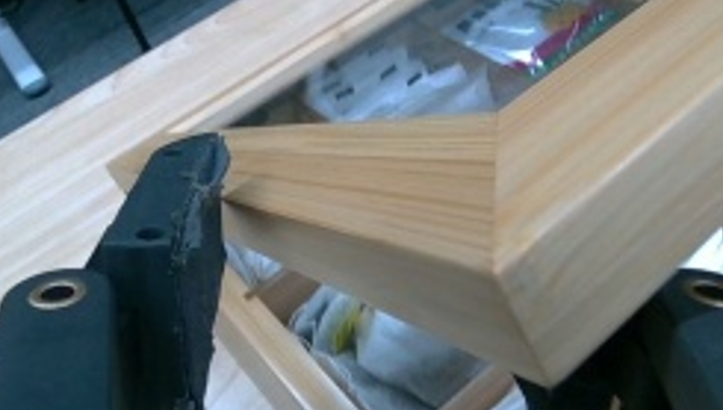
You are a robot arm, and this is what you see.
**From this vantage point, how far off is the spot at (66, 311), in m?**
0.069m

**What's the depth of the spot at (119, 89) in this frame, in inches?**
16.5in

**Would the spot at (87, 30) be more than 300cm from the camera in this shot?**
no

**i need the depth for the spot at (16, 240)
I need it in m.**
0.338m

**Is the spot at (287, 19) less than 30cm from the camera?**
no

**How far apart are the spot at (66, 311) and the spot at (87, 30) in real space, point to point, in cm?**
191.3cm

